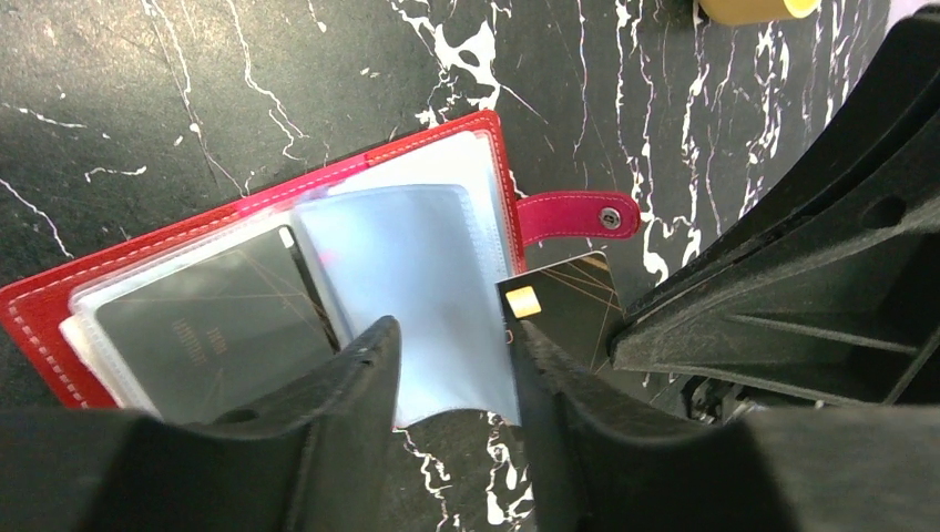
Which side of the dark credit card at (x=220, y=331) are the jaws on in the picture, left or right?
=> right
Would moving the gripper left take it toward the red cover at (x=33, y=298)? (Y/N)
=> Y
